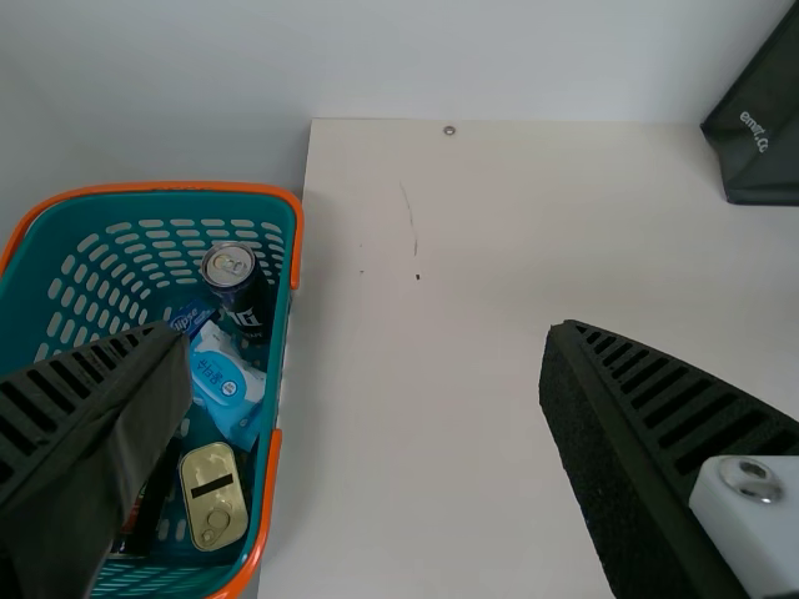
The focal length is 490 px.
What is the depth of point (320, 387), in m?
0.449
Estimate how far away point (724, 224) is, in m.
0.535
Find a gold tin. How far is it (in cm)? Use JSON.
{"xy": [214, 496], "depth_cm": 48.9}
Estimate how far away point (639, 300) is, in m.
0.492
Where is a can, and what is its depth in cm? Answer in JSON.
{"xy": [237, 288], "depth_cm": 48.7}
